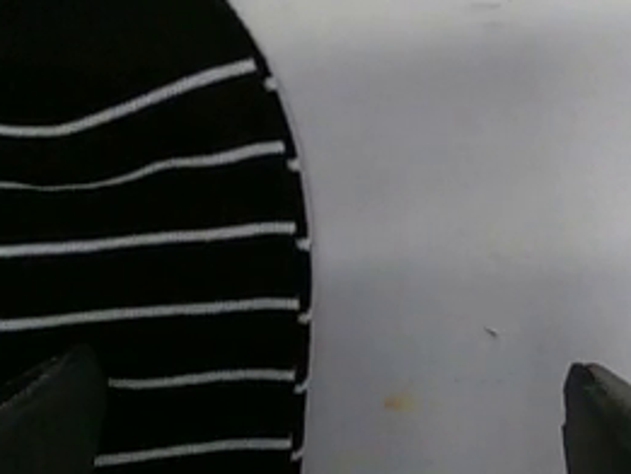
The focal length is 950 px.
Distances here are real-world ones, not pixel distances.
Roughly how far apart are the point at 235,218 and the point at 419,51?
4.4cm

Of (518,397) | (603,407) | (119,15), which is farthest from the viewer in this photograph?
(518,397)

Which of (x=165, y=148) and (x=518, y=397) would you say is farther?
(x=518, y=397)

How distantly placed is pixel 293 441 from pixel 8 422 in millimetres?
59

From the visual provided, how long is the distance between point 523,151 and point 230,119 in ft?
0.181

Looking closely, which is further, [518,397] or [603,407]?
[518,397]

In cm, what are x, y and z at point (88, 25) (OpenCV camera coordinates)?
(-3.3, -3.1, 14.2)

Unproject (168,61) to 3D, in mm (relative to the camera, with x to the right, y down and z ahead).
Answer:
(-22, -27, 146)

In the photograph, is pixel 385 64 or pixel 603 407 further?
pixel 385 64

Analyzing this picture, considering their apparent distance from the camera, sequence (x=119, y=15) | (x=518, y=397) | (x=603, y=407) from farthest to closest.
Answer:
1. (x=518, y=397)
2. (x=119, y=15)
3. (x=603, y=407)

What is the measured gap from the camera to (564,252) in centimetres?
17.5

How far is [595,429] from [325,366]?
0.054 m

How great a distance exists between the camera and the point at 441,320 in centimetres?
17.0

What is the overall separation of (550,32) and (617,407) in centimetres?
7.9

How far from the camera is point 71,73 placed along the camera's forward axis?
14.2 cm

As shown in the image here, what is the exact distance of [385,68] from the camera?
0.163 metres

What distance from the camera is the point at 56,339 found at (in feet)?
0.480

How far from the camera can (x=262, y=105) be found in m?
0.152

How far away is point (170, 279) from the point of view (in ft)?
0.493

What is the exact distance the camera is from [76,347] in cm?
14.5

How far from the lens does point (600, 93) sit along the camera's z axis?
0.174 m

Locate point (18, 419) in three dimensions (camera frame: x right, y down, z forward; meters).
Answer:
(-0.037, 0.023, 0.118)
